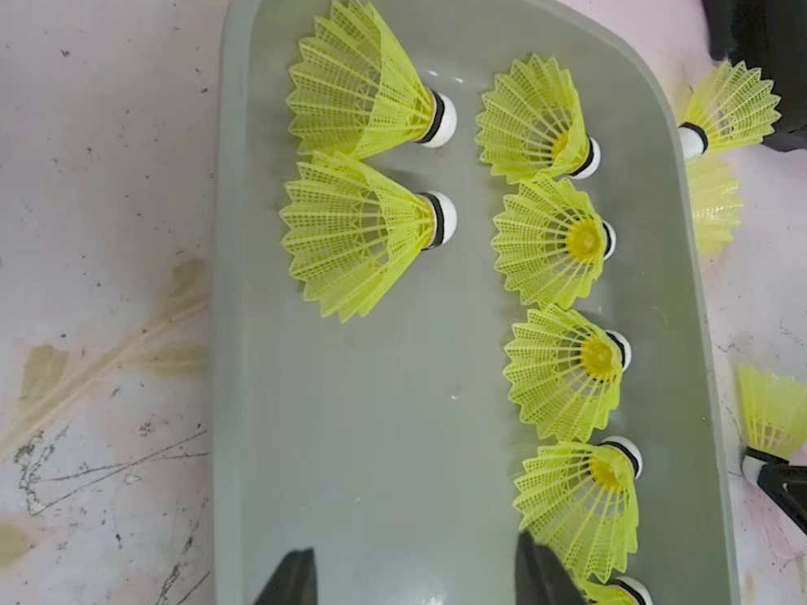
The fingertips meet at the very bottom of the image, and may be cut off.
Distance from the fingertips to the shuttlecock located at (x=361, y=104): 7 inches.
